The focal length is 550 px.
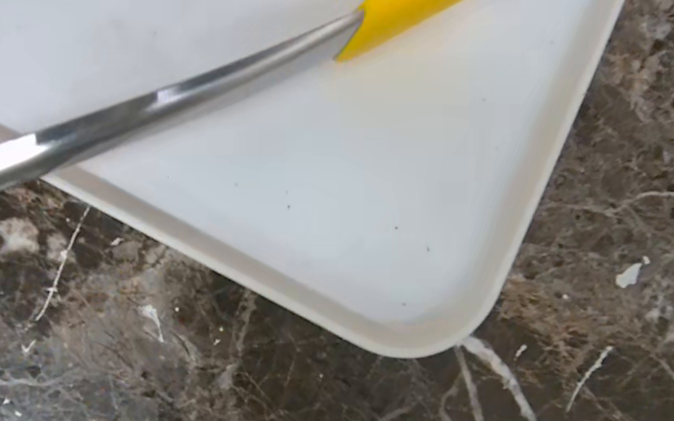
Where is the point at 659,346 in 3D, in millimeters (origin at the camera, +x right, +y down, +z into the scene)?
(114, 48, 222)

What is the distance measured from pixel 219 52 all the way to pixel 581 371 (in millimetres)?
165

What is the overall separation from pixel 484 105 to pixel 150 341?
0.139 metres

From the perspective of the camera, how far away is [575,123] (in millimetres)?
227

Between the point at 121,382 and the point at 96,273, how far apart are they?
0.035 m

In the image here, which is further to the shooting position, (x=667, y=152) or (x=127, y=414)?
(x=667, y=152)

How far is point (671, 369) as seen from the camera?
0.222 meters

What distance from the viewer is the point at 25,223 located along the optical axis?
165 millimetres

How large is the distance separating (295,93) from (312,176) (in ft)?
0.088

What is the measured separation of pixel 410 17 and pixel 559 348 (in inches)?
4.71

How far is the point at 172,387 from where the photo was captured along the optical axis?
0.558 feet

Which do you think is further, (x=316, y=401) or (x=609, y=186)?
(x=609, y=186)

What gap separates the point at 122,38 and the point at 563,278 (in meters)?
0.173

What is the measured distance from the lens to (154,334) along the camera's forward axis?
0.561 ft

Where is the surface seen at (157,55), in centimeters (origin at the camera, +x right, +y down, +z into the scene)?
(-6.1, -4.7, 18.4)

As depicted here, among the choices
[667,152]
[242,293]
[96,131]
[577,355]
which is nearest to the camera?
[96,131]

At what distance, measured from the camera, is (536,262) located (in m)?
0.214

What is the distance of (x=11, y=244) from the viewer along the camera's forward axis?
163 mm

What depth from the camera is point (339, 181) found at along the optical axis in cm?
19.5

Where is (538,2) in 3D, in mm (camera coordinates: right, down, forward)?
(67, -66, 225)

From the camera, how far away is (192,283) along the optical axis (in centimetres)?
17.8

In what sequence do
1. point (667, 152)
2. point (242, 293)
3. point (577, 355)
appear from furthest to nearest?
1. point (667, 152)
2. point (577, 355)
3. point (242, 293)

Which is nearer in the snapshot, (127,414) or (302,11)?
(127,414)
